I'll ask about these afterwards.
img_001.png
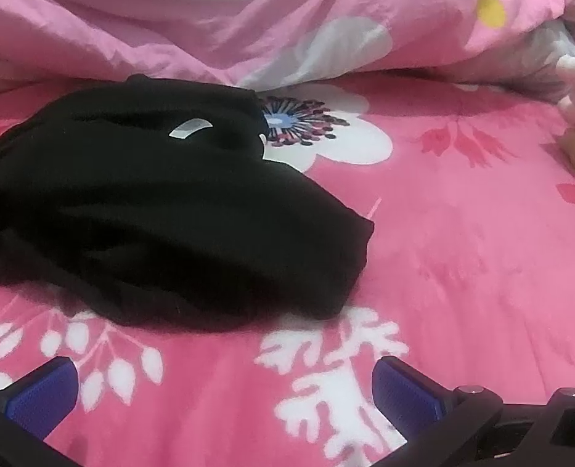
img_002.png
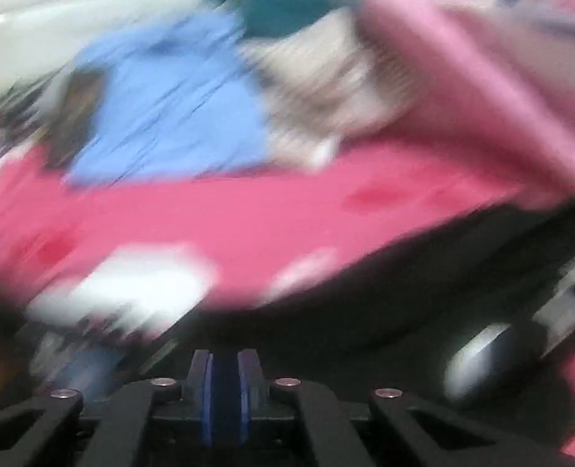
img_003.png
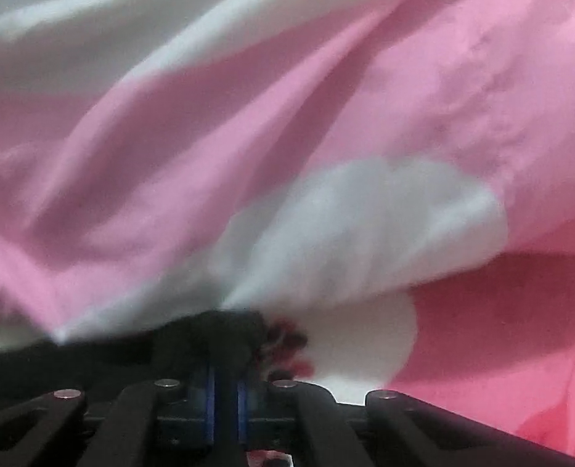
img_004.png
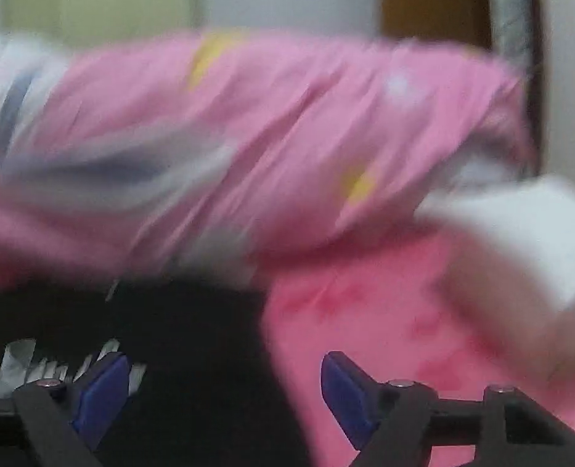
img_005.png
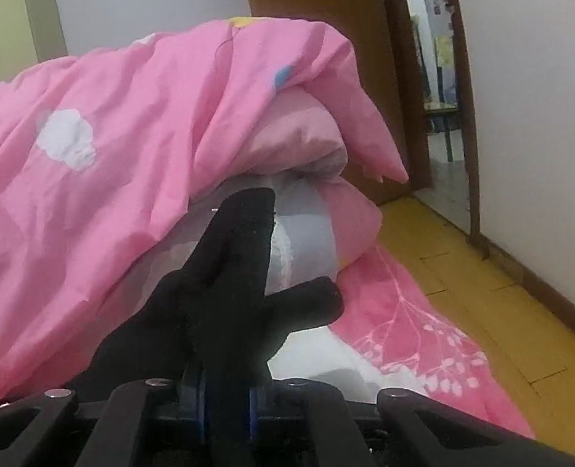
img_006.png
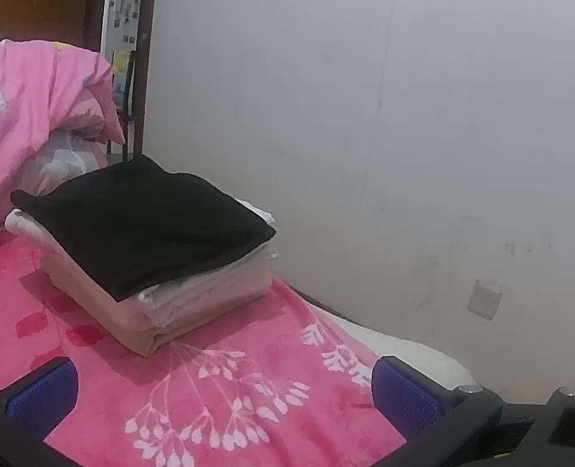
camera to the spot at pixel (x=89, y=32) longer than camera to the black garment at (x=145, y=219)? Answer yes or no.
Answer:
Yes
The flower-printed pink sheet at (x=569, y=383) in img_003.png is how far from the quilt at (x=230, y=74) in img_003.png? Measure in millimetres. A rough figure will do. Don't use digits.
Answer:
Two hundred two millimetres
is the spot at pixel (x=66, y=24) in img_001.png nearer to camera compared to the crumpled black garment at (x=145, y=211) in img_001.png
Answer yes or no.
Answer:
No
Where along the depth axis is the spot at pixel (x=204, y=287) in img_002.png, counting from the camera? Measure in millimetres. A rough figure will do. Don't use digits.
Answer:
Two hundred eighty-seven millimetres
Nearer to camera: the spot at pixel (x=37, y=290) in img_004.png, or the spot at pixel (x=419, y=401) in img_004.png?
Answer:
The spot at pixel (x=419, y=401) in img_004.png
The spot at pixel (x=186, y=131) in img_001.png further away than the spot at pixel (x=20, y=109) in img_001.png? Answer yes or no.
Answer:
No
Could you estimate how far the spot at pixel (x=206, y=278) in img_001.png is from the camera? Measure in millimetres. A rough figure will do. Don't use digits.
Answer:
Two hundred three millimetres
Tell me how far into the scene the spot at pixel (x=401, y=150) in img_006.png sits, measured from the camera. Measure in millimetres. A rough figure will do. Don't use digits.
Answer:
One thousand one hundred sixty-eight millimetres
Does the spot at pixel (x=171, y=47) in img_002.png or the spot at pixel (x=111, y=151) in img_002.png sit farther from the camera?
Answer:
The spot at pixel (x=171, y=47) in img_002.png
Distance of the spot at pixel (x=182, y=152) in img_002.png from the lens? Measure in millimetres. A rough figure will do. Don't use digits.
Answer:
Four hundred seventy-four millimetres
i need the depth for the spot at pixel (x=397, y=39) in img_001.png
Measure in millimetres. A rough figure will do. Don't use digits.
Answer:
Four hundred eighteen millimetres
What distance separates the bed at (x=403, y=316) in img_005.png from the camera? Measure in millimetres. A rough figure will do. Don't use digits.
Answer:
Four hundred forty-four millimetres
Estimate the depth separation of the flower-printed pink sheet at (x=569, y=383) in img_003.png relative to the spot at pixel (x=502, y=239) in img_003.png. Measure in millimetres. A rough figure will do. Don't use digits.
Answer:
Thirty-two millimetres
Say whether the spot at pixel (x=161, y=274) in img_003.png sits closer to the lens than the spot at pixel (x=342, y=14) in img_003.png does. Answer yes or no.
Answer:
No
